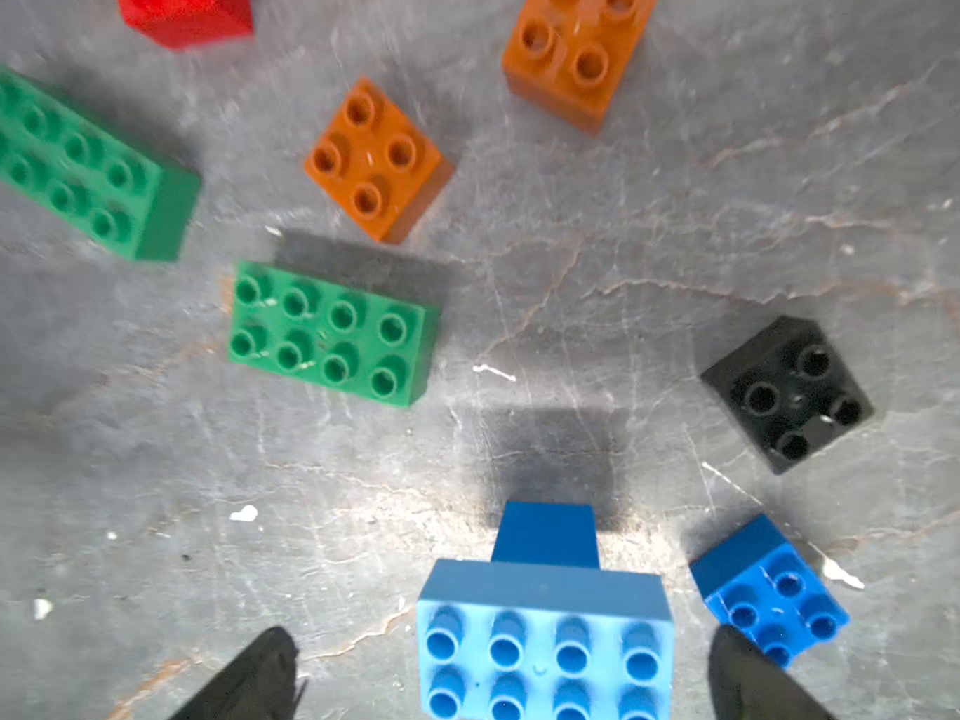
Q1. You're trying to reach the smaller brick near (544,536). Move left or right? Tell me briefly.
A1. Should be right.

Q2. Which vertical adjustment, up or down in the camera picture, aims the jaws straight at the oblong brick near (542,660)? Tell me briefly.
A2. Down.

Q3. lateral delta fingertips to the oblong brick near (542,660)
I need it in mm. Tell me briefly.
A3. Estimate: 9 millimeters to the right.

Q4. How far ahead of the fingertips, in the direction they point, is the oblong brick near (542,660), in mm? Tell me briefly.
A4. 16 millimeters.

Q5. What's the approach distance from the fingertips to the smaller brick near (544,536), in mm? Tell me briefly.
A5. Approx. 52 millimeters.

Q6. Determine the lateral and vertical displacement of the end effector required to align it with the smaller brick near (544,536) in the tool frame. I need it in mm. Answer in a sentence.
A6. It's 12 millimeters to the right and 22 millimeters down.

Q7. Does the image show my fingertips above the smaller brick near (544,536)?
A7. No.

